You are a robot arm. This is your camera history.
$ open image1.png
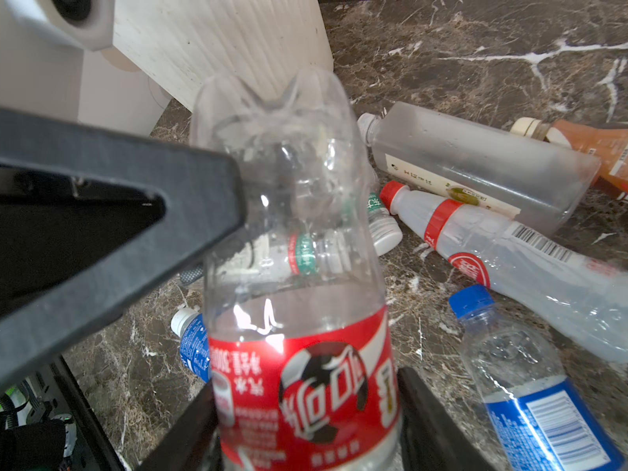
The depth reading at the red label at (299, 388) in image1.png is 0.061 metres.
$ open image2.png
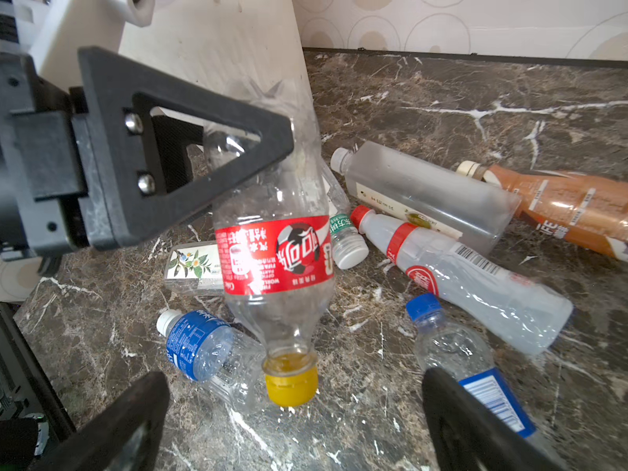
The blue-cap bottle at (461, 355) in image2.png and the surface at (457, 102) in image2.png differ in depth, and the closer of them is the blue-cap bottle at (461, 355) in image2.png.
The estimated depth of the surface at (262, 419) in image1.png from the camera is 0.062 metres.
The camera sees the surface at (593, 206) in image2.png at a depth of 0.238 metres.
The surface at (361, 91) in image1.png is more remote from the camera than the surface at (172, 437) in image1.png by 0.298 metres.
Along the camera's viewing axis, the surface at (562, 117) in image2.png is 0.338 metres out.
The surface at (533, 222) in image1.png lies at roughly 0.200 metres from the camera.
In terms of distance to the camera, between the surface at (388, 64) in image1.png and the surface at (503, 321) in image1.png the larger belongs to the surface at (388, 64) in image1.png.
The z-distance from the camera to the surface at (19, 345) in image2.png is 0.423 metres.
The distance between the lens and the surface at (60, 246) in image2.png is 0.087 metres.
